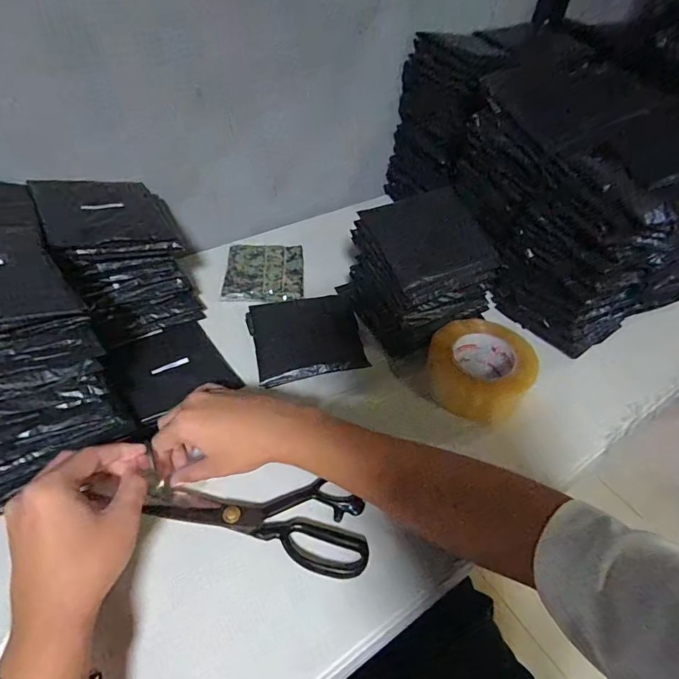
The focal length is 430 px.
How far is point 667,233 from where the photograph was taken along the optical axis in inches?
20.87

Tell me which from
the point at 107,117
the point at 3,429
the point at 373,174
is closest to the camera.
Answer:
the point at 3,429

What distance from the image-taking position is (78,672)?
0.261m

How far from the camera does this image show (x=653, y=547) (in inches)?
10.86

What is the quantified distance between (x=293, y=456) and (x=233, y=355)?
22.7cm

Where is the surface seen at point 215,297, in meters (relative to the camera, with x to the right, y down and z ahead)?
(-0.181, -0.059, 0.645)

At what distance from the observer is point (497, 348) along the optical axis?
0.551 meters

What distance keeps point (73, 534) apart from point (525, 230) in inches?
23.65

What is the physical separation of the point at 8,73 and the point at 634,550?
75.8 centimetres

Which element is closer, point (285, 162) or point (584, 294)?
point (584, 294)

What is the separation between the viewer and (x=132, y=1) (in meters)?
0.557

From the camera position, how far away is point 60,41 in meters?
0.538

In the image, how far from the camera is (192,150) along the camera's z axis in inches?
25.65

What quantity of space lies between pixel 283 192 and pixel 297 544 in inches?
22.91

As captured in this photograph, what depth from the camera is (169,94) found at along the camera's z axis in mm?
614

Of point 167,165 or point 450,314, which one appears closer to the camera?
point 450,314

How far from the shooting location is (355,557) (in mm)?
391

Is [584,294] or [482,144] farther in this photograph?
[482,144]

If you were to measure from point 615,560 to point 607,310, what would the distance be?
0.407 m

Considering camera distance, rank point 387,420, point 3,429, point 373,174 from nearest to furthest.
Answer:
point 3,429, point 387,420, point 373,174

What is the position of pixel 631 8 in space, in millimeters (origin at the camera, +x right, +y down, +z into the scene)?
(540, -606, 827)

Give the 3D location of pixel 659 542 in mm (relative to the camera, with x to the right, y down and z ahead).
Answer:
(224, 142, 282)

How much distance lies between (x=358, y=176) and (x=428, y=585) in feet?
2.289
